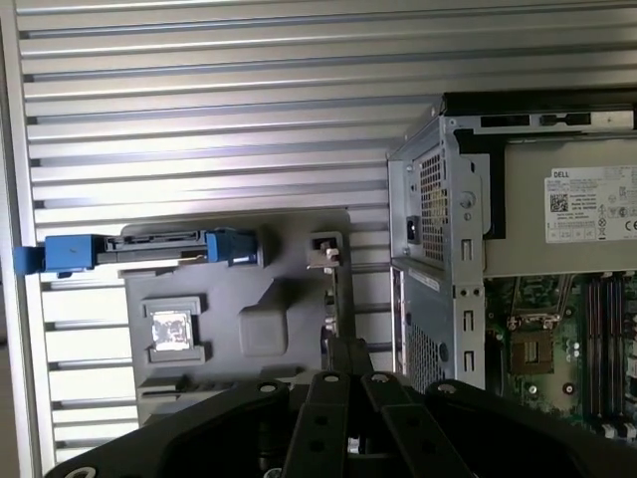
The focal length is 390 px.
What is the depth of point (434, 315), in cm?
24.4
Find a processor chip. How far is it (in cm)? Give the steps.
Position in the image: (171, 326)
Opposite edges: (152, 331), (191, 331)
Size in pixels = 191 − 152 = 39 px
Real size ≈ 3.6 cm
Distance = focal length × real size / size in pixels = 390 × 3.6 / 39 = 36.0 cm
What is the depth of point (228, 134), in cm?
37.3
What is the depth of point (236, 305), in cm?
37.3
